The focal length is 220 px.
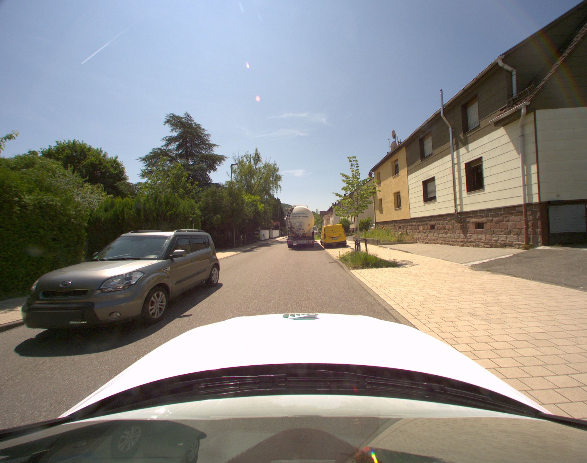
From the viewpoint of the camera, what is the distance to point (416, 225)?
16.0m

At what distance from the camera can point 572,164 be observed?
7463mm

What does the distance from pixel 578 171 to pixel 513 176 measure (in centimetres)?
162

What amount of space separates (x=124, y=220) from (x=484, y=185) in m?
17.2

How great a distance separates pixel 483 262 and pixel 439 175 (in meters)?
7.20

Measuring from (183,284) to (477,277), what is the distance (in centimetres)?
735

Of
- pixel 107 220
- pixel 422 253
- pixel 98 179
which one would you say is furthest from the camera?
pixel 98 179

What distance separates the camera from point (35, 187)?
5842 mm

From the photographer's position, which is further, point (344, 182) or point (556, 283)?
point (344, 182)

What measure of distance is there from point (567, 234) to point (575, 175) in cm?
202

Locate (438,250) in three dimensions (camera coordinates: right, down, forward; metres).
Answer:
(7.09, 1.00, 11.06)

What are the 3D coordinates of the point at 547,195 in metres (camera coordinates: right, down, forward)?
(8.59, -1.17, 7.54)

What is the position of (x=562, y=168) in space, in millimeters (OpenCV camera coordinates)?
(9056, -2071, 7504)

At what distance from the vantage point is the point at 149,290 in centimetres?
381

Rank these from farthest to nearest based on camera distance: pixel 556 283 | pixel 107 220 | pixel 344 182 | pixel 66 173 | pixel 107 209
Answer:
pixel 66 173
pixel 107 209
pixel 107 220
pixel 344 182
pixel 556 283

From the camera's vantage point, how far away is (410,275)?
6.56 m

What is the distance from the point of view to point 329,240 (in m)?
18.5

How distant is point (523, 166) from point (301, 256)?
10481 millimetres

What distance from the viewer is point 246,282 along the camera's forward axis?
672 cm

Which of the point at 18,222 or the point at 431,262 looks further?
the point at 431,262

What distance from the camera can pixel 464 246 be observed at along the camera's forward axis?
1118 cm

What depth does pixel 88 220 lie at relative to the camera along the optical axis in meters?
6.89
